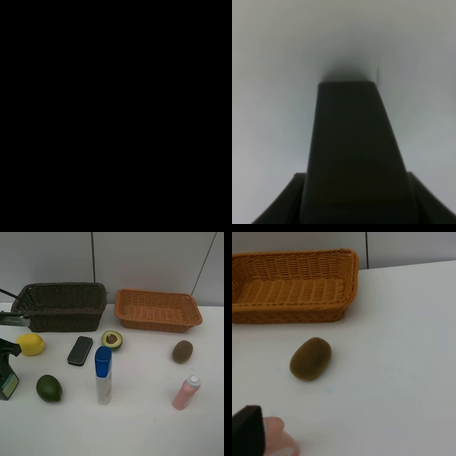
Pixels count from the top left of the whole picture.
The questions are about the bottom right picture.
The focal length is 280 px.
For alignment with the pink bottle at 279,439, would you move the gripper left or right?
Left

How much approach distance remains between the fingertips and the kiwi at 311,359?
31.3 cm

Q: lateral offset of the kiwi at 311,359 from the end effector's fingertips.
Left: 6.3 cm

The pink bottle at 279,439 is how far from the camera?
34.7 cm

